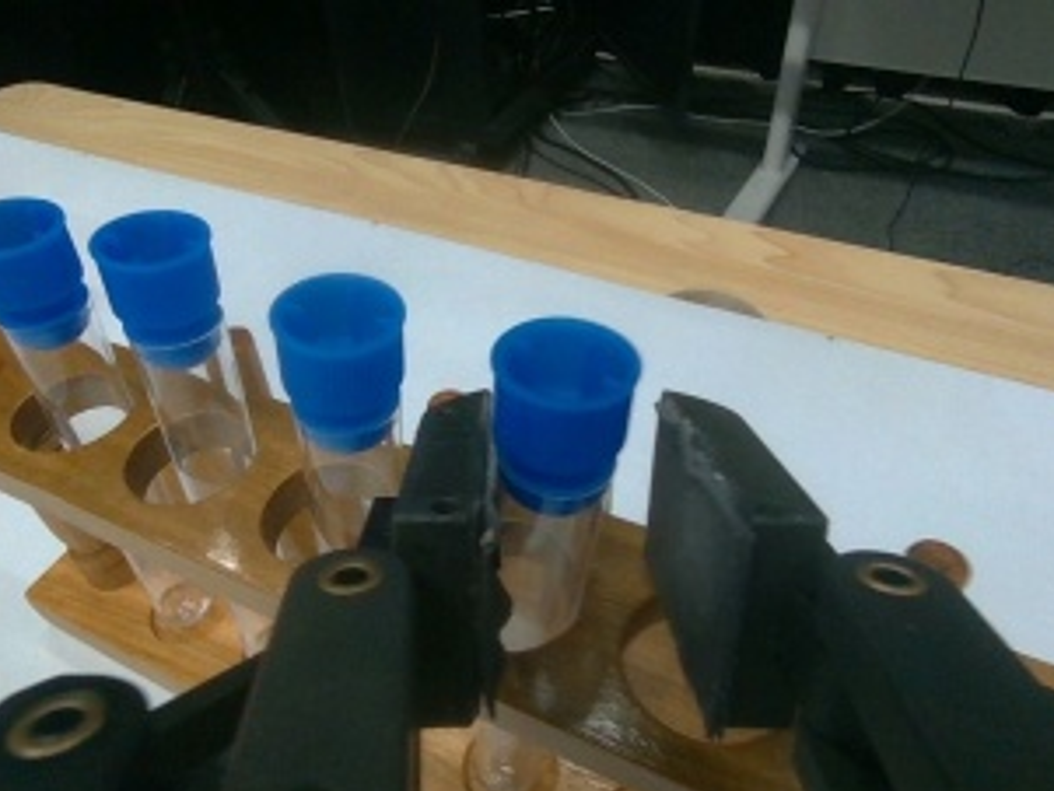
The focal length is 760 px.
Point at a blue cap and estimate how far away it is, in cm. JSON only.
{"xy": [337, 313], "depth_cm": 9.3}
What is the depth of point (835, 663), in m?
0.06
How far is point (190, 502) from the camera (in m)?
0.12
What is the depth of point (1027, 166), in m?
1.57
